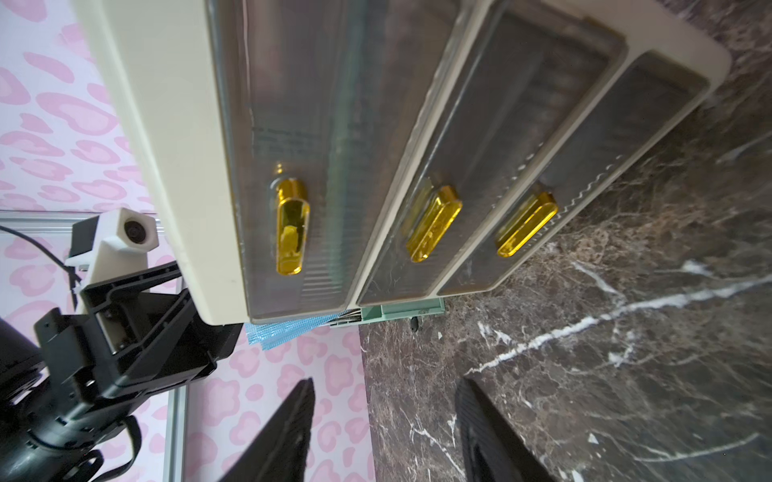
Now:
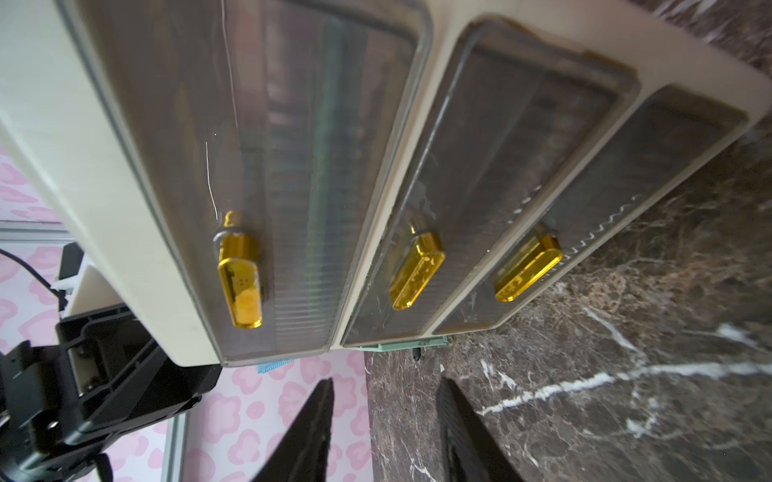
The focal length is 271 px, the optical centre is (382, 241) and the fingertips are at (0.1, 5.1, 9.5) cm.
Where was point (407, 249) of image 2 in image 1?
[427, 203]
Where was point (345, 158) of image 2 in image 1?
[389, 109]
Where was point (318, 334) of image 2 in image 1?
[336, 296]
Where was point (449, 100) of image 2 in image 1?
[480, 58]
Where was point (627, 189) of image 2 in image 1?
[612, 149]
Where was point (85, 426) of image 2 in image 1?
[121, 380]
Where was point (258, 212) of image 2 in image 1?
[308, 162]
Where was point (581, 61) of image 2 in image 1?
[582, 26]
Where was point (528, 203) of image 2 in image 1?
[531, 159]
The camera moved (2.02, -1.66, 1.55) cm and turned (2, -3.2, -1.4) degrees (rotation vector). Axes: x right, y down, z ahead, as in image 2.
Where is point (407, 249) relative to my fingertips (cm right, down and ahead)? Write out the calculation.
Same point in image 1: (427, 203)
Lens distortion: small
Without the rotation = (427, 203) rotated by (-2, 3.2, 1.4) degrees = (443, 214)
Parallax in x = 443 - 407 = 36 px
Pixels from centre = 443 - 382 = 61 px
Depth = (focal length × move right - pixels from centre × move ahead) / parallax = (271 × 2.02 - 61 × 1.55) / 36 = (547.42 - 94.55) / 36 = 452.87 / 36 = 12.6 cm
Right of the camera = (x - centre x) × depth / focal length = (407 - 382) × 12.6 / 271 = 1.2 cm
Down from the camera = (y - centre y) × depth / focal length = (249 - 241) × 12.6 / 271 = 0.4 cm
From the fingertips = (right, down, depth) - fingertips = (1.2, 0.4, 12.6) - (0.1, 5.1, 9.5) = (1.1, -4.7, 3.1) cm
Between the fingers? no
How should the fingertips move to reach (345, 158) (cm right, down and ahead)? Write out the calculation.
Same point in image 1: (389, 109)
Lens distortion: small
Without the rotation = (389, 109) rotated by (-2, 3.2, 1.4) degrees = (407, 120)
Parallax in x = 407 - 345 = 62 px
Pixels from centre = 407 - 382 = 25 px
Depth = (focal length × move right - pixels from centre × move ahead) / parallax = (271 × 2.02 - 25 × 1.55) / 62 = (547.42 - 38.75) / 62 = 508.67 / 62 = 8.2 cm
Right of the camera ≈ -1.1 cm
Down from the camera ≈ -2.3 cm
From the fingertips = (right, down, depth) - fingertips = (-1.1, -2.3, 8.2) - (0.1, 5.1, 9.5) = (-1.2, -7.4, -1.3) cm
Between the fingers? no
